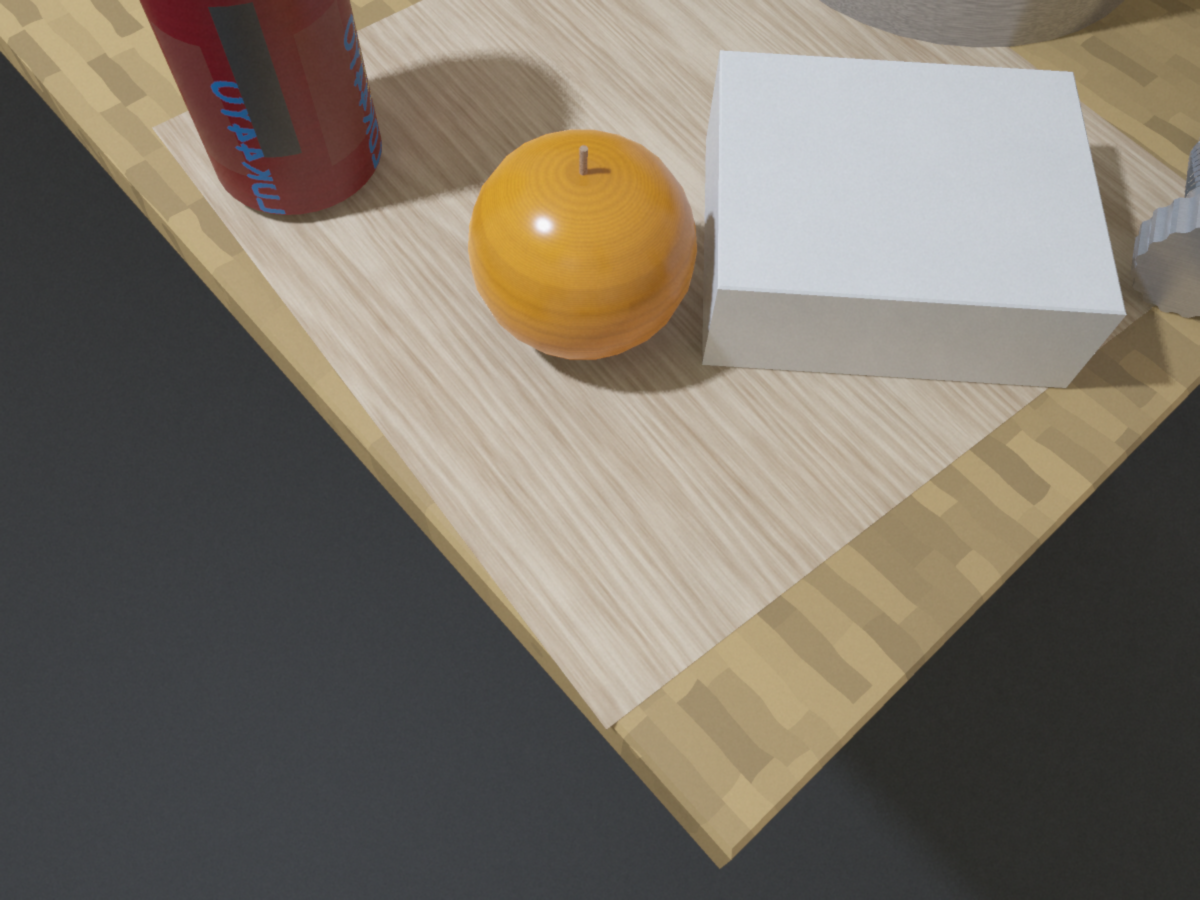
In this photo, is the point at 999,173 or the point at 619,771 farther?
the point at 619,771

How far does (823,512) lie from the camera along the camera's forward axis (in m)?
0.343

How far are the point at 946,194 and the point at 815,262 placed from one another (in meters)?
0.056

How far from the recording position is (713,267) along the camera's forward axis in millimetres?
348

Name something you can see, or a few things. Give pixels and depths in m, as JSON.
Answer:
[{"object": "box", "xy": [903, 222], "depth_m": 0.341}]

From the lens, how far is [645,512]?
13.43 inches

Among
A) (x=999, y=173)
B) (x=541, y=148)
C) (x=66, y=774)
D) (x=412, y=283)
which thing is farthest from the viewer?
(x=66, y=774)

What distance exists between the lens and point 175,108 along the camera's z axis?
422 millimetres

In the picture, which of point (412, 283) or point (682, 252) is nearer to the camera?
point (682, 252)

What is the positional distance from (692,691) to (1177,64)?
0.359 meters

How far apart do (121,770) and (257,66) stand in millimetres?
808

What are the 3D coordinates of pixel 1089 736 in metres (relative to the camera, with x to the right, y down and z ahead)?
(0.467, 0.273, 0.969)

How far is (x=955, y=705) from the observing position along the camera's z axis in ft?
3.215

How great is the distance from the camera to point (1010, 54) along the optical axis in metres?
0.448

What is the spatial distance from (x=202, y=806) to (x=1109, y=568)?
3.012 feet

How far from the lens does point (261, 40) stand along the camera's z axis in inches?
12.59

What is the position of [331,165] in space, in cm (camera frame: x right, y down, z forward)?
(-9.9, -10.5, 37.5)

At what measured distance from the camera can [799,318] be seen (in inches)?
13.36
